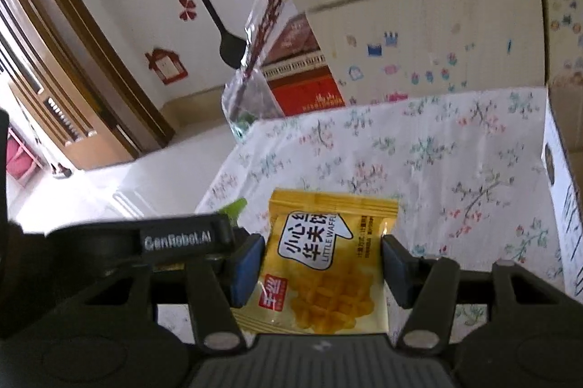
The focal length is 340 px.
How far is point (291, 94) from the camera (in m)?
0.666
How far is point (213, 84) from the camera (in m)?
1.127
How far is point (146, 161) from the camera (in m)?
1.232
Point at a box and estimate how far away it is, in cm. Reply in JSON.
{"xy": [561, 202], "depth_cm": 20.2}
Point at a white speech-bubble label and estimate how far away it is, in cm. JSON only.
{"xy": [309, 241], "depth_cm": 12.9}
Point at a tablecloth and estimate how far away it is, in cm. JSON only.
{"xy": [416, 152], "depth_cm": 33.8}
